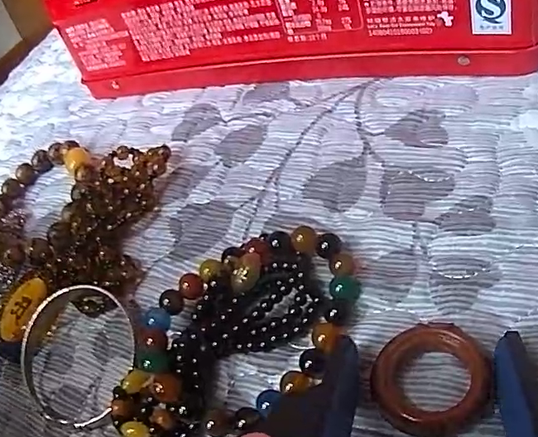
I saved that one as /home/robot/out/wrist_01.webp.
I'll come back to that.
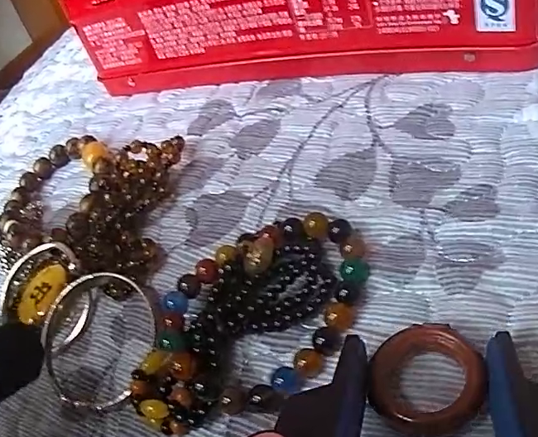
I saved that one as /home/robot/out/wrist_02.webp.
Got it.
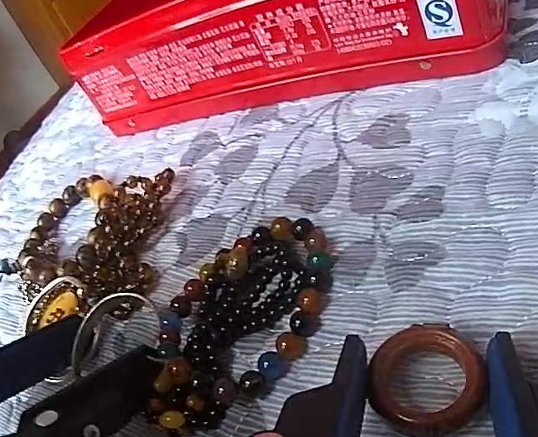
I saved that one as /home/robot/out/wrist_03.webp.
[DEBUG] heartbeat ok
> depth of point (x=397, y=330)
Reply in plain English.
I'd estimate 0.137 m.
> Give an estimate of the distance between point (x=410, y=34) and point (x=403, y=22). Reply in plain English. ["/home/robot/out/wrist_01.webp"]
Just about 0.006 m.
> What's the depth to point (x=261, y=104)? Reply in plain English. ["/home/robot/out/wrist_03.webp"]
Approximately 0.255 m.
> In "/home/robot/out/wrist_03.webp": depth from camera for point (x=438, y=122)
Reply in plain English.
0.187 m, roughly.
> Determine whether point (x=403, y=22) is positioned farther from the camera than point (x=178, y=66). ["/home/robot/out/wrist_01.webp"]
no
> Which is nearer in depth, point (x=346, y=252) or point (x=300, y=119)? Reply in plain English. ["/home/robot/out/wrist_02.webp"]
Point (x=346, y=252) is the nearer one.
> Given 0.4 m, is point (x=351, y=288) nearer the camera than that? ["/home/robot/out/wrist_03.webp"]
yes
